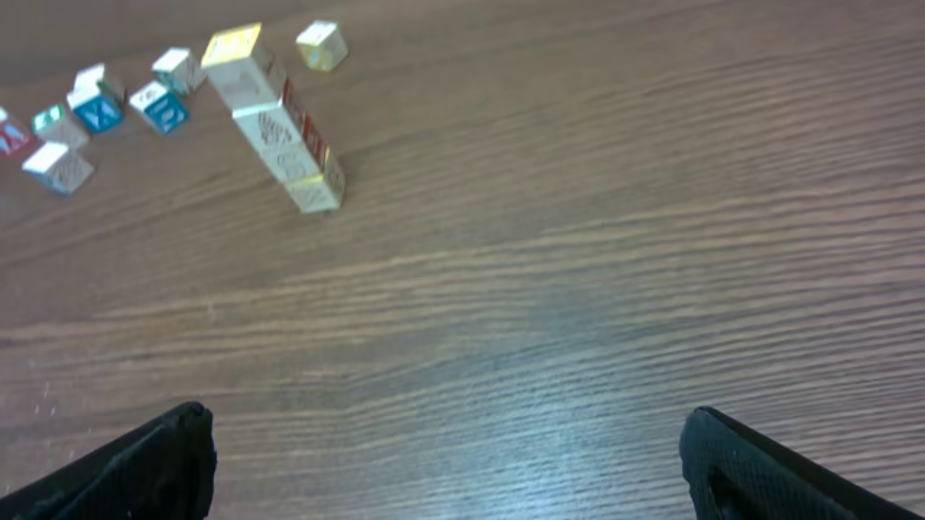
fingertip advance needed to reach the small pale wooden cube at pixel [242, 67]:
19.0 cm.
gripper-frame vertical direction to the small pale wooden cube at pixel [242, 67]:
Up.
